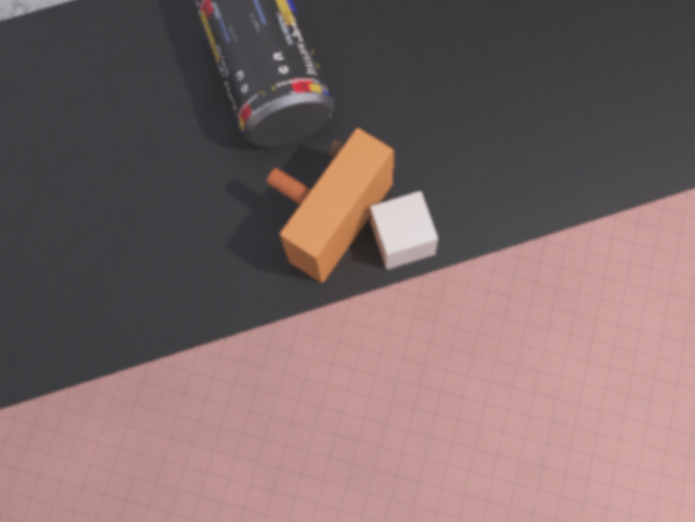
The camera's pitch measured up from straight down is 17°.
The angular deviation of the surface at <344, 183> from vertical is 90°.
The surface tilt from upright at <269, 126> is 0°.
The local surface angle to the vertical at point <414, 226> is 90°.
